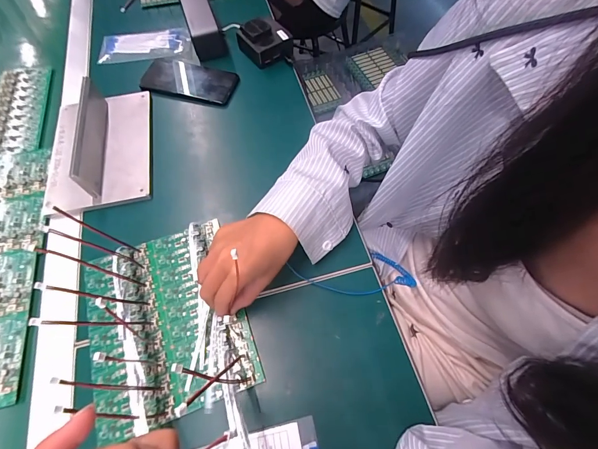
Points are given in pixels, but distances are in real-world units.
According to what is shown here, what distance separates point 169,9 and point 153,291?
55.4 cm

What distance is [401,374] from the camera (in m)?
0.341

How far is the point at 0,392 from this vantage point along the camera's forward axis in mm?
336

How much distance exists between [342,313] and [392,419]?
0.357 ft

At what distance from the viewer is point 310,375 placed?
1.137 feet

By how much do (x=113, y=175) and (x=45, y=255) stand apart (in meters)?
0.129

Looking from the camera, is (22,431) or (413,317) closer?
(22,431)

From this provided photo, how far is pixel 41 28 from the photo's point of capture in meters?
1.279

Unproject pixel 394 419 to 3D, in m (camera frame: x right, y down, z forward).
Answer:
(0.091, 0.187, 0.325)

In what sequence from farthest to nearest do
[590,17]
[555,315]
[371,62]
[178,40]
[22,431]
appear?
[371,62]
[178,40]
[22,431]
[555,315]
[590,17]

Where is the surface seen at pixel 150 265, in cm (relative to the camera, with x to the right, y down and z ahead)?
(-18.0, 4.9, 39.0)

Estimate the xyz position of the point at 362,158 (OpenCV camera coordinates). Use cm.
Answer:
(7.6, -8.0, 39.0)

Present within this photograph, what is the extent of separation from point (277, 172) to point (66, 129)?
32.7 cm

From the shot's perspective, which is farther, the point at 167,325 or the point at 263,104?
the point at 263,104

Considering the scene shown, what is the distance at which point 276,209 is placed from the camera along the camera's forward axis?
336 millimetres

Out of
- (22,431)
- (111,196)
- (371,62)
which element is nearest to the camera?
(22,431)

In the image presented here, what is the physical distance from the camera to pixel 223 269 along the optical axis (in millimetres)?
310

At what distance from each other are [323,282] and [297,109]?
268 millimetres

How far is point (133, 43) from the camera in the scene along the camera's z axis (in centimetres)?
55.5

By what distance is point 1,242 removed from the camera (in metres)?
0.404

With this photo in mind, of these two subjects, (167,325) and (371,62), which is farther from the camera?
(371,62)

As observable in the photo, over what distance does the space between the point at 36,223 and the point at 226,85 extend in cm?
32.9

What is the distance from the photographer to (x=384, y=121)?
0.372 metres
